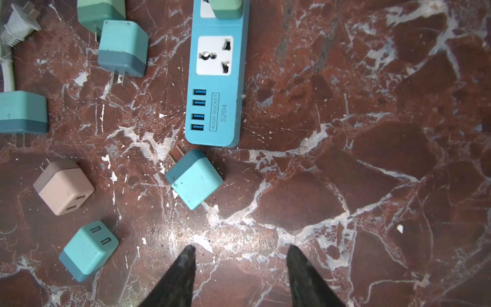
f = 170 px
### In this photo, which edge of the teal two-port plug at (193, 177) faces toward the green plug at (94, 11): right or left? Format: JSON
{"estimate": "left"}

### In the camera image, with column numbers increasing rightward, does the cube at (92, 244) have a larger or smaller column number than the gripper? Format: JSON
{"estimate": "smaller"}

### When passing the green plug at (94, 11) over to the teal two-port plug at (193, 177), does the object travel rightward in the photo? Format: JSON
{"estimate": "yes"}

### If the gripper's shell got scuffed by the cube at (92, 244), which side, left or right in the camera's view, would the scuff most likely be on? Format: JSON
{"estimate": "left"}

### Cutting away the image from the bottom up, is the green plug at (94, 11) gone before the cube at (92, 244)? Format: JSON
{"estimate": "no"}

